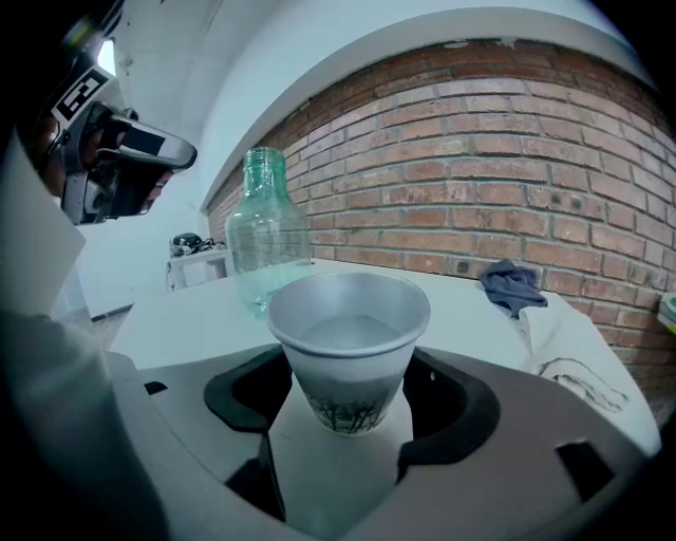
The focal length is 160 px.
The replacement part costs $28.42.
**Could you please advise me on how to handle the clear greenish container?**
Grip it gently but securely around its body and keep it upright, as it may be breakable.

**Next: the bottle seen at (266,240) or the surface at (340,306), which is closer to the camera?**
the surface at (340,306)

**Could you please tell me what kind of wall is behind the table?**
The wall behind the table is made of reddish-brown bricks.

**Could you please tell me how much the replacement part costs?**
It costs $28.42.

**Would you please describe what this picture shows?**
A gripper's jaws are around a light-coloured cup with a dark tree-like design, with a clear greenish bottle, some cloths, another gripper-like device and a brick wall also in view.

